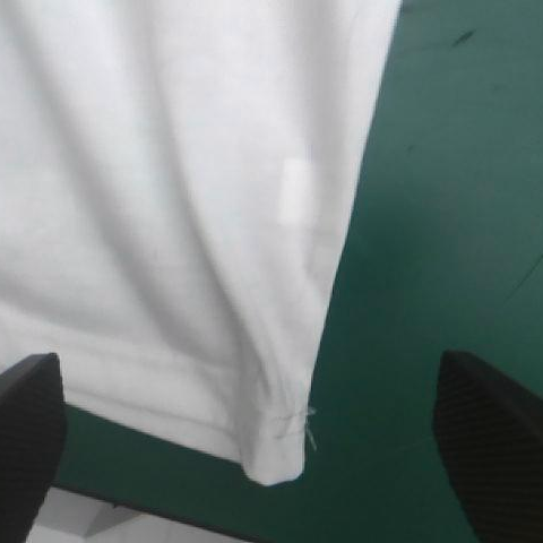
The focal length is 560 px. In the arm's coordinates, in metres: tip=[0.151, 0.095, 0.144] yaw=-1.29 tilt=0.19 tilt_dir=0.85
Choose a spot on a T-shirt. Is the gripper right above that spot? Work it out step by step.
T-shirt: at (119, 181)
Where the gripper would land: (265, 301)
Error right in the picture ~ -0.049 m
Error up in the picture ~ 0.040 m
Picture right, in the arm's axes = (cos(yaw), sin(yaw)) = (cos(-1.29), sin(-1.29)) = (0.277, -0.961)
Picture up, in the arm's axes = (-sin(yaw), cos(yaw)) = (0.961, 0.277)
Move = error right * picture right + error up * picture up = -0.049 * (0.277, -0.961) + 0.040 * (0.961, 0.277) = (0.025, 0.058) m
Target = tip + move = (0.151, 0.095) + (0.025, 0.058) = (0.176, 0.153) m
Distance to move = sqrt(0.025**2 + 0.058**2) = 0.063 m
Lined up (within 0.02 m)? 0.063 >= 0.02, so no
